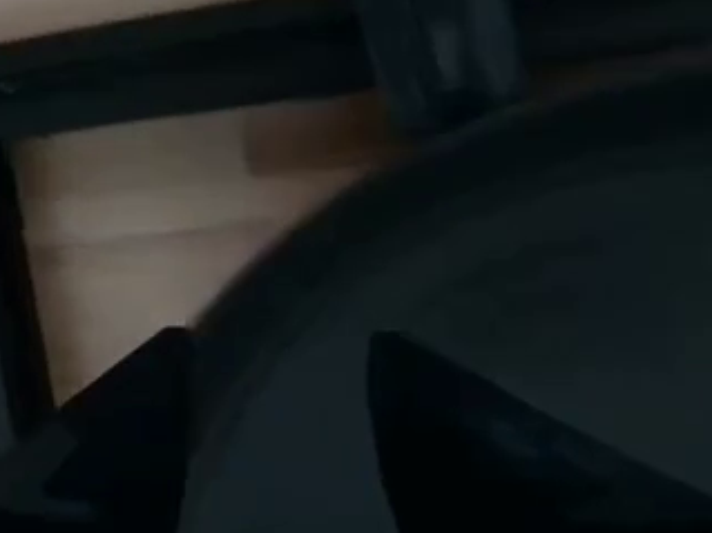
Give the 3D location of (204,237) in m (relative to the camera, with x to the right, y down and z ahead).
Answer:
(-0.032, -0.006, 0.150)

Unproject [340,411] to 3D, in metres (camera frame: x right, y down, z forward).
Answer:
(-0.004, 0.029, 0.145)

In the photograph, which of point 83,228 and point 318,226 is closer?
point 318,226

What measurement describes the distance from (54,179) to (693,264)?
12.8cm

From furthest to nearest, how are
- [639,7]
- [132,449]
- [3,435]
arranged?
[3,435]
[639,7]
[132,449]

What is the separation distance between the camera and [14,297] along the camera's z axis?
0.147 metres

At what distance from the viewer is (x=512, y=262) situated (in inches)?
5.70

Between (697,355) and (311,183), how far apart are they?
0.267 ft

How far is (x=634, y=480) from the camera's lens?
0.230 feet

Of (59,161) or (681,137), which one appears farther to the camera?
(59,161)

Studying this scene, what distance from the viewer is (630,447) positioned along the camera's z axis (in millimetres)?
158

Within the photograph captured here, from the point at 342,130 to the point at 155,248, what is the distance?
0.155 ft

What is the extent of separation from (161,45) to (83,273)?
0.056 metres

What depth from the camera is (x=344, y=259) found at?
0.128 metres

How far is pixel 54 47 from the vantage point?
0.127m

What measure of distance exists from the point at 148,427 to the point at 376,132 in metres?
0.087

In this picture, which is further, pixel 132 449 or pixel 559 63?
pixel 559 63

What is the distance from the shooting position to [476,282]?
5.74 inches

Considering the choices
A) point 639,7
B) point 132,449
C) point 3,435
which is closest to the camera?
point 132,449

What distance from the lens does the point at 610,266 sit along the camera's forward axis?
0.481 feet

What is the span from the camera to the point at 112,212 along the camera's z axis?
0.494 ft

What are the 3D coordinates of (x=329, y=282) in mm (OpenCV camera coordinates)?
(-5, 3, 129)

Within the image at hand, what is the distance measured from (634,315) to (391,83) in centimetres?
6.9
